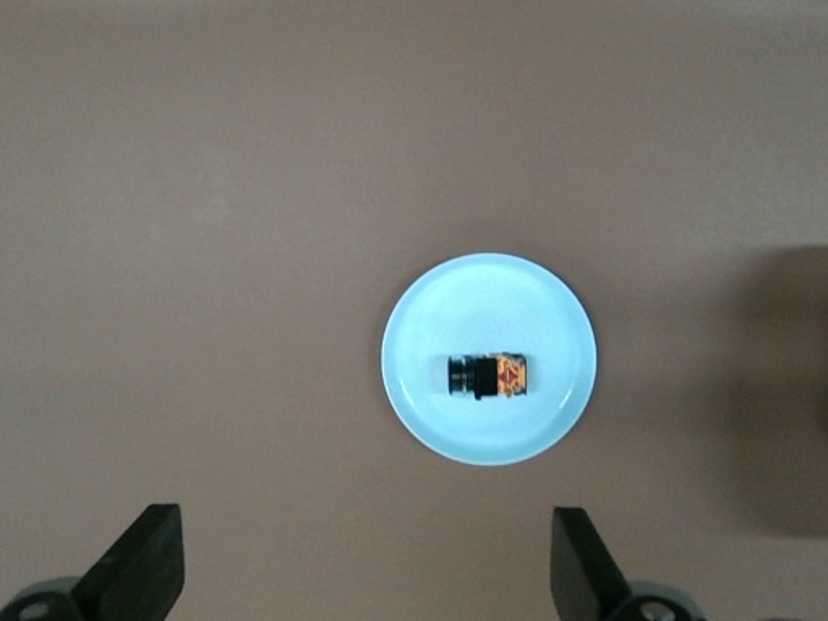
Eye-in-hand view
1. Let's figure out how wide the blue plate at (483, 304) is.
18.6 cm
